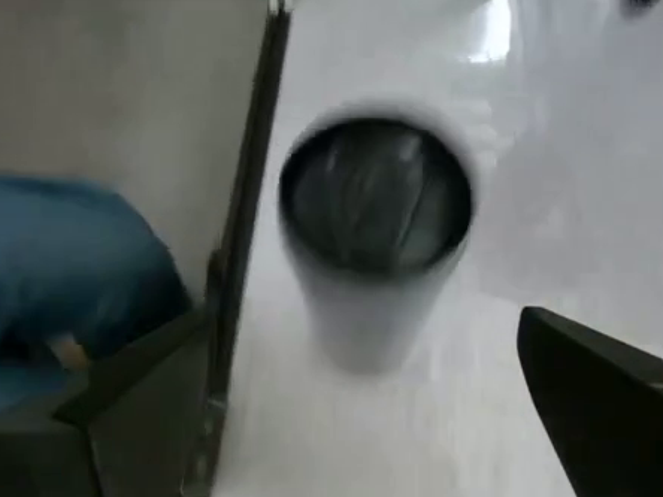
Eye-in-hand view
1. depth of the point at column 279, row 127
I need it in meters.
Maybe 0.344 m.
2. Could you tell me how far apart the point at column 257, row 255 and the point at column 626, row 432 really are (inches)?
About 9.8 in, straight-line.
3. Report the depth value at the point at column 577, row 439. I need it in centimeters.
8.7 cm or so.
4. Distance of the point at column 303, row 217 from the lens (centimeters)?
About 14.2 cm.
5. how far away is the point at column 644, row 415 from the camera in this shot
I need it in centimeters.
Its depth is about 7.1 cm.
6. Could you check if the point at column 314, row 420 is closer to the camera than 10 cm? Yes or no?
No
